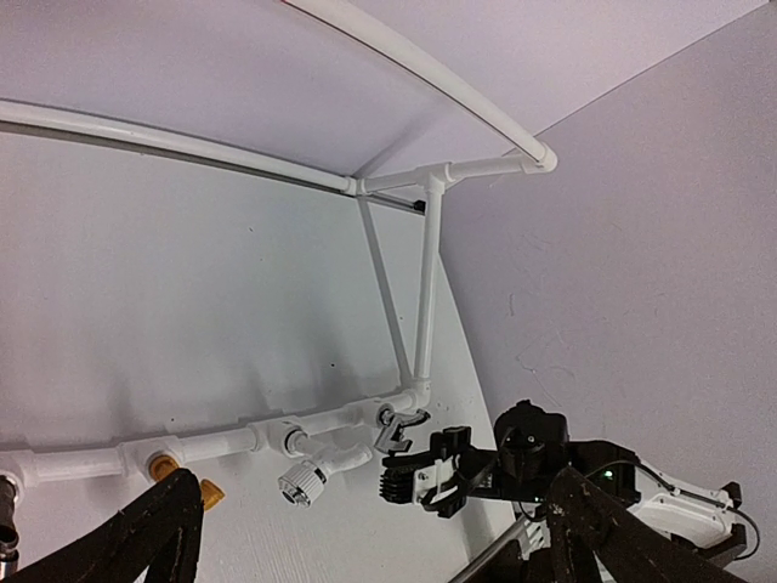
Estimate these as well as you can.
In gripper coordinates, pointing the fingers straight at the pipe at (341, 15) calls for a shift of 1in left and 6in up.
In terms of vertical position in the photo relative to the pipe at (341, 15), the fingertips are further down.
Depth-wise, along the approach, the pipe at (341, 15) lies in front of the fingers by 9in.
